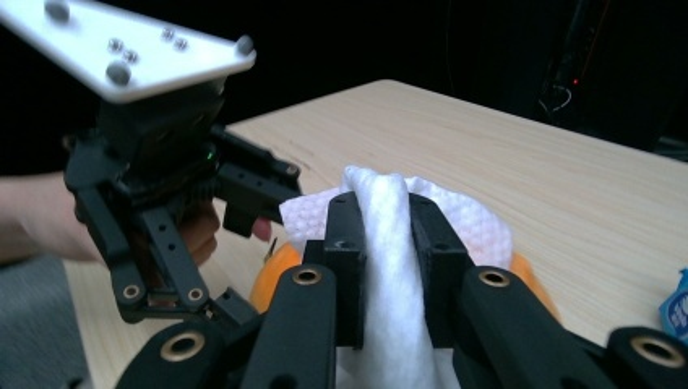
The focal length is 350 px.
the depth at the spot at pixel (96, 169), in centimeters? Around 15.3 centimeters
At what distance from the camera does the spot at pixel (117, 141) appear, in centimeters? Around 14.4 centimeters
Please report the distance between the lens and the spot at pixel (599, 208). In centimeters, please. Around 35.6 centimeters
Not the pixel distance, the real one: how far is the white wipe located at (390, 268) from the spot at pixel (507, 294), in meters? Around 0.027 meters
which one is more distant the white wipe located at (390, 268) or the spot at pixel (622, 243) The spot at pixel (622, 243)
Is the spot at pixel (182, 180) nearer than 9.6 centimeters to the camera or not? No
